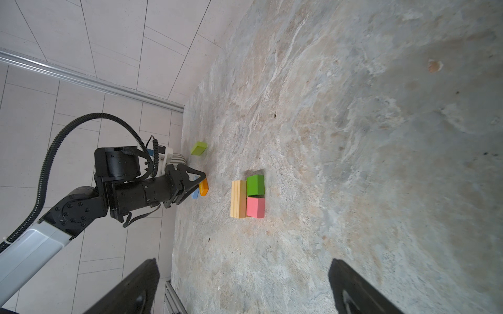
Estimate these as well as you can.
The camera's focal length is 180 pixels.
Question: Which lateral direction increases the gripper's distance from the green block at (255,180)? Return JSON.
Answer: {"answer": "left"}

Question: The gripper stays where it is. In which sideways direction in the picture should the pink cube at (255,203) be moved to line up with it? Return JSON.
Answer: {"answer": "left"}

